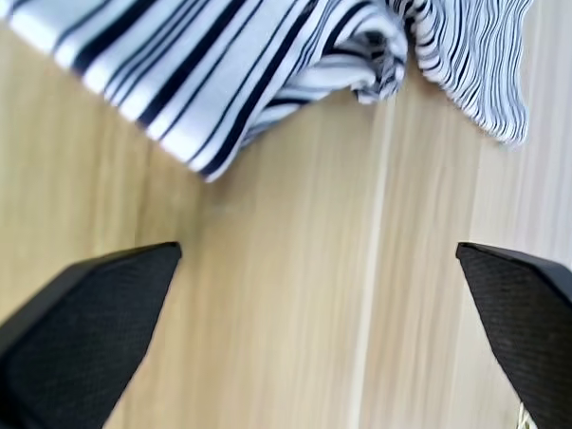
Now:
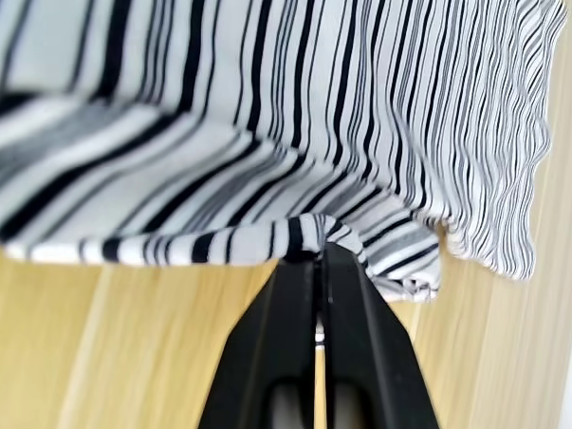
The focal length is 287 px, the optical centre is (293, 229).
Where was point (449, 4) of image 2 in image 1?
out of view
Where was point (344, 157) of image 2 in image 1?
out of view
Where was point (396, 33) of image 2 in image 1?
out of view
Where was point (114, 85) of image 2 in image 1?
out of view
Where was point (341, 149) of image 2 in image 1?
out of view
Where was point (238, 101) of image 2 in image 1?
out of view
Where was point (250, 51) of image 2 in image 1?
out of view
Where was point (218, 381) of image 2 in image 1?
on the gripper
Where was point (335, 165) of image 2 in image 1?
out of view
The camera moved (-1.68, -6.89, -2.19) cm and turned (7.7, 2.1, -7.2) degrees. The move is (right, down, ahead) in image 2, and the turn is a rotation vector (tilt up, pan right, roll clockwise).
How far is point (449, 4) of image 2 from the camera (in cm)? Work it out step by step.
Same point in image 1: out of view, so can't triangulate
Depth ≈ 19.7 cm
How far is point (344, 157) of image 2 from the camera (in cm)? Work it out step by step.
Same point in image 1: out of view, so can't triangulate
Depth ≈ 13.9 cm
